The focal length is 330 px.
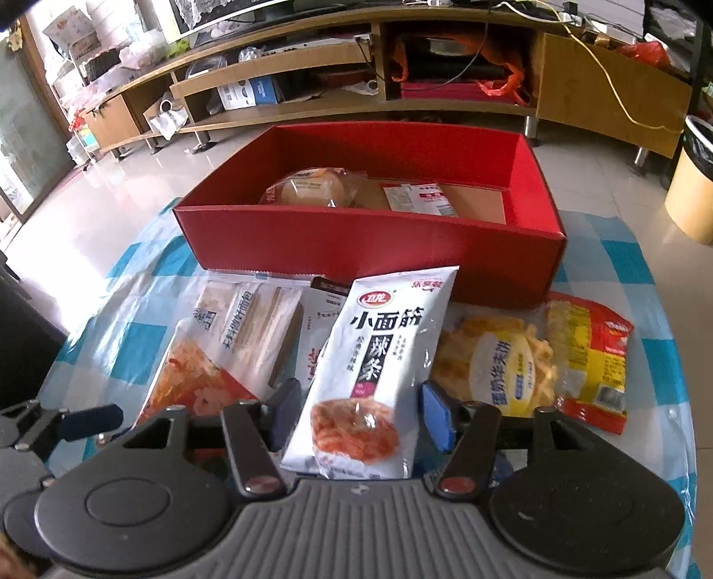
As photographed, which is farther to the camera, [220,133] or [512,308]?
[220,133]

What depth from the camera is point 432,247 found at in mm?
195

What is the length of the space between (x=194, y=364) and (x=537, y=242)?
210mm

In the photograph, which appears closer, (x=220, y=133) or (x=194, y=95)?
(x=194, y=95)

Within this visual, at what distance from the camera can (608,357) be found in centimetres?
16.6

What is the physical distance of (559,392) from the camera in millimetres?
166

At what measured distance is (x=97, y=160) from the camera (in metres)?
1.485

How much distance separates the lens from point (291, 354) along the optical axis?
20.9cm

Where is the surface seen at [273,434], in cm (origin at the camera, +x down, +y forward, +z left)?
(3.7, 9.2, 2.6)

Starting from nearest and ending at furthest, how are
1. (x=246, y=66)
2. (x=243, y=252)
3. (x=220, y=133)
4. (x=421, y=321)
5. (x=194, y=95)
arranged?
(x=421, y=321) < (x=243, y=252) < (x=246, y=66) < (x=194, y=95) < (x=220, y=133)

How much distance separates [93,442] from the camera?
0.193 m

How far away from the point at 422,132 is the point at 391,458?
304 mm

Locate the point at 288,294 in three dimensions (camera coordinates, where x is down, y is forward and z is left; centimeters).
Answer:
(-1.2, 23.0, 5.0)

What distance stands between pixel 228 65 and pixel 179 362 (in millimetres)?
986

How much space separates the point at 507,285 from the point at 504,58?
0.803 m

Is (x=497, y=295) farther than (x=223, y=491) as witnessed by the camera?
Yes

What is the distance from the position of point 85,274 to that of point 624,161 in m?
1.730

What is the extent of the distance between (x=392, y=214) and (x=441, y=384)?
10.0 cm

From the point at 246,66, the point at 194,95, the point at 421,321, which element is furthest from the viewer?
the point at 194,95

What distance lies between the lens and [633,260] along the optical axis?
231mm

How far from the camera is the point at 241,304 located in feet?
0.743

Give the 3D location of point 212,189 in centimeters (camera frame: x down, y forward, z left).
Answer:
(-11.0, 26.5, 13.3)

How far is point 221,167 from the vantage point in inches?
10.72
